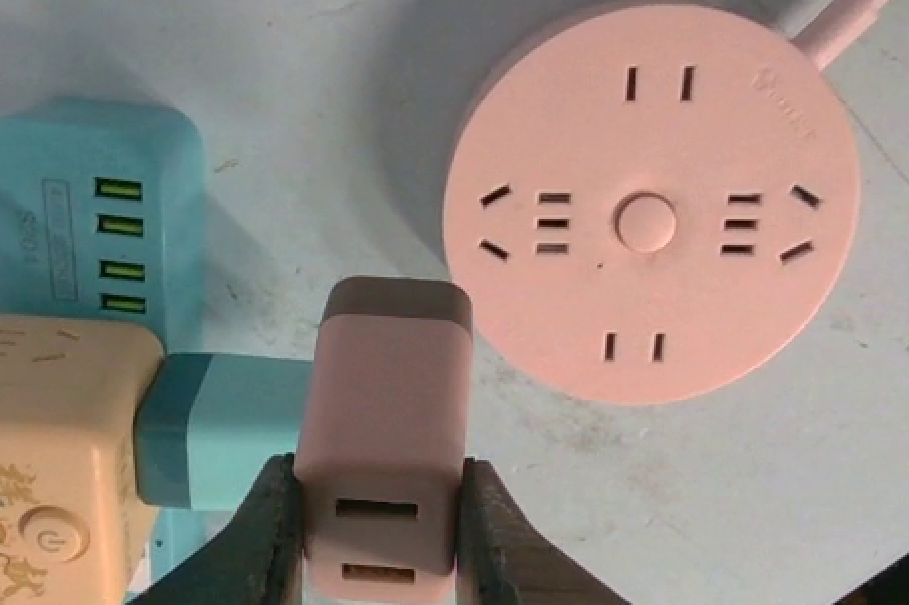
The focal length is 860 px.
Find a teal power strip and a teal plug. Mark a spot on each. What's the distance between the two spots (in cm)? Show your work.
Teal power strip: pixel (88, 164), depth ≈ 21.3 cm
Teal plug: pixel (223, 403), depth ≈ 20.6 cm
Offset across the image ≈ 6.9 cm
Depth offset = 21.3 − 20.6 = 0.7 cm
Straight-line distance = √(offset across the image² + depth offset²) = √(6.9² + 0.7²) = 6.9 cm
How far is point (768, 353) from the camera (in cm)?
22.0
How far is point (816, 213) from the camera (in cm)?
20.4
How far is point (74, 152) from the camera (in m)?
0.212
